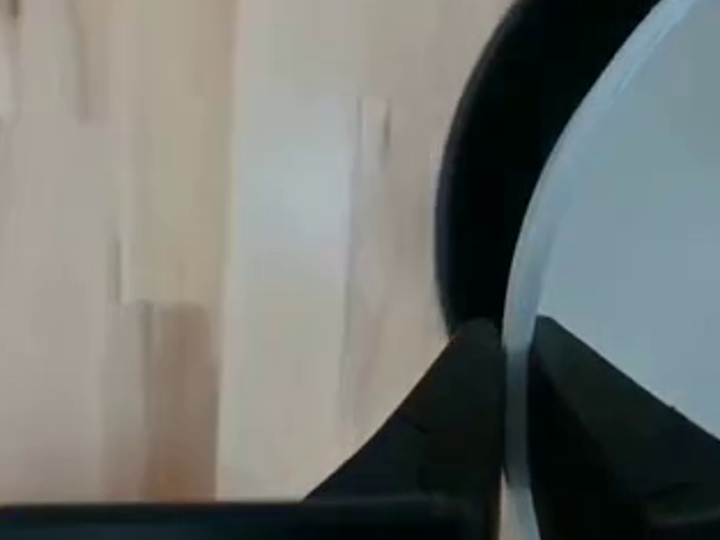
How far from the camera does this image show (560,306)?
111mm

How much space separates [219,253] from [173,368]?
1.82 inches

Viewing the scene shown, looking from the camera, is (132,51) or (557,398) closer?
(557,398)

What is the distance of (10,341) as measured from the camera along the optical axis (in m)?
0.290

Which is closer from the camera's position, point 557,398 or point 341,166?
point 557,398

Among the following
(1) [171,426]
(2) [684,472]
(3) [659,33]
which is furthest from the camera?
(1) [171,426]

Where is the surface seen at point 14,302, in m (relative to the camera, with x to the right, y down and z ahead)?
(-0.125, 0.011, 0.287)

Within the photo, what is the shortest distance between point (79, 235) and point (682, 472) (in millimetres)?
254

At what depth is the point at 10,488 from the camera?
30.0 cm

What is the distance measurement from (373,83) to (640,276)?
6.19 inches

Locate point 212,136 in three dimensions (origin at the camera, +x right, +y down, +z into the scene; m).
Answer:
(-0.051, -0.047, 0.264)

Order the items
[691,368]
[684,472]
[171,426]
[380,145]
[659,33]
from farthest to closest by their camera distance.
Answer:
[171,426], [380,145], [691,368], [659,33], [684,472]

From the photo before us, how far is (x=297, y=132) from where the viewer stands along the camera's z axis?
25.9cm

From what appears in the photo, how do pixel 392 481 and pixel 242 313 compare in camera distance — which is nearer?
pixel 392 481

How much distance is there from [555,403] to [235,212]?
20.2 centimetres

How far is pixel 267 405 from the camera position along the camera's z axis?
0.913ft

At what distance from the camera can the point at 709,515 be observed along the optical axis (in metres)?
0.046

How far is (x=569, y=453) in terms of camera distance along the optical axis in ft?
0.248

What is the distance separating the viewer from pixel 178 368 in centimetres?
28.1

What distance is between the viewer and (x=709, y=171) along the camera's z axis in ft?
0.364

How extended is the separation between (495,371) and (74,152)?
8.94 inches

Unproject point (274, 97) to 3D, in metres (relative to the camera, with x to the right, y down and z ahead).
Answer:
(-0.029, -0.060, 0.259)

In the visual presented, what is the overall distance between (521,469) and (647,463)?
33mm
